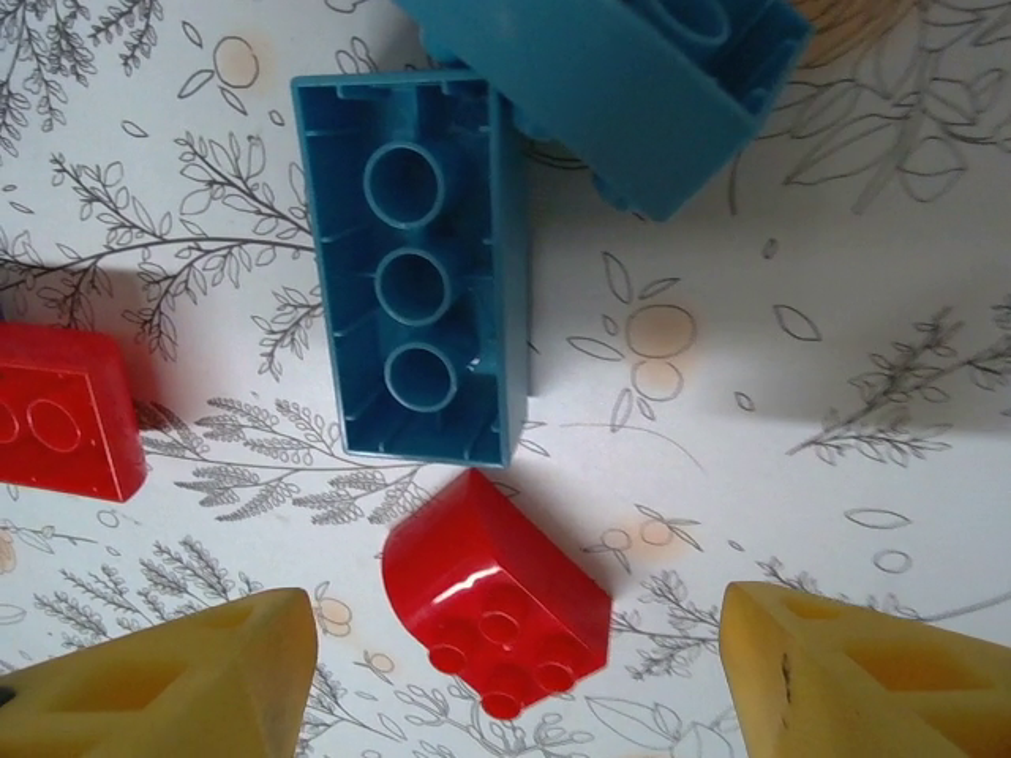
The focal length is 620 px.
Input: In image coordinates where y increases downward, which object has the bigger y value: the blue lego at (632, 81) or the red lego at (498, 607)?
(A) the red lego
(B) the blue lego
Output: A
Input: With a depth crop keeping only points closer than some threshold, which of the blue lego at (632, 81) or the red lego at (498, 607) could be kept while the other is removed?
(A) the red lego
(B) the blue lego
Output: B
